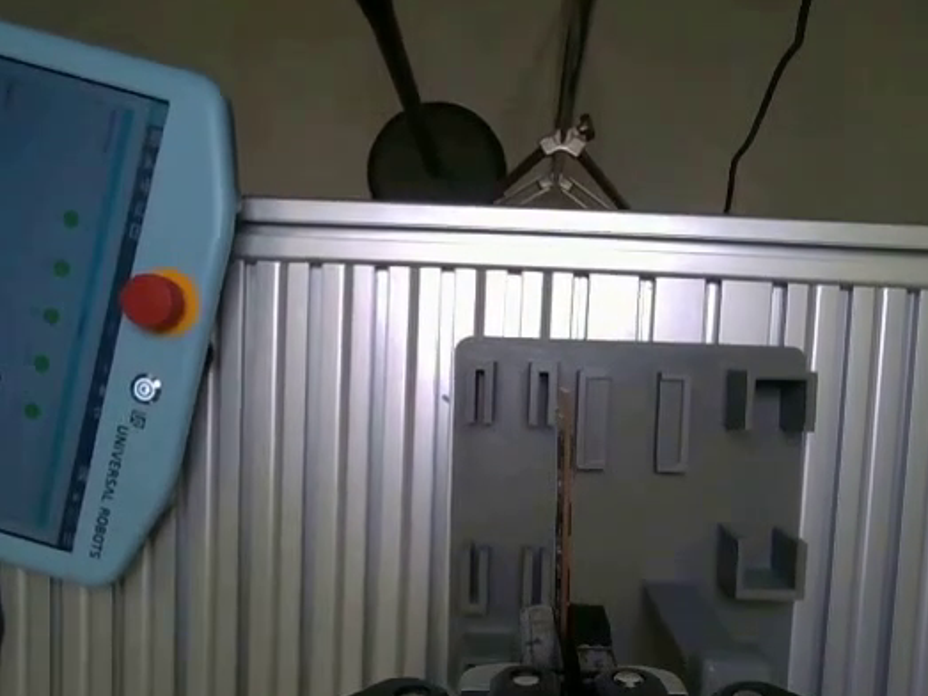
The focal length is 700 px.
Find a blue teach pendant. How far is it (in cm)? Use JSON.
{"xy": [43, 300], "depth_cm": 39.1}
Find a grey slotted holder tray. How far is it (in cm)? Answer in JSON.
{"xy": [646, 514], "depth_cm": 41.9}
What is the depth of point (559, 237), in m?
0.419
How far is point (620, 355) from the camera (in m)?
0.412
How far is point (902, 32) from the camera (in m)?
1.230
